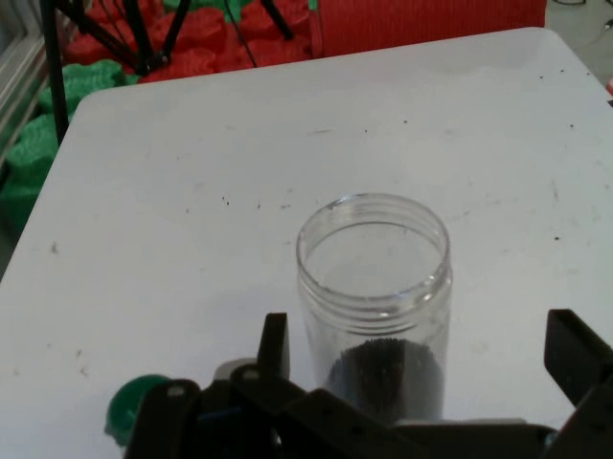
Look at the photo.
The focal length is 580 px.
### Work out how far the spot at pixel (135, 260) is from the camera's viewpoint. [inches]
20.2 in

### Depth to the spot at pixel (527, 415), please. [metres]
0.361 m

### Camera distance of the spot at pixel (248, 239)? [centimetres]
51.7 cm

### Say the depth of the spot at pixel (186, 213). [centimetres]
55.5 cm

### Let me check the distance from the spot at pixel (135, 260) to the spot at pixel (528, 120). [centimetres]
40.9 cm

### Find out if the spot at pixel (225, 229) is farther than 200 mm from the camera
yes

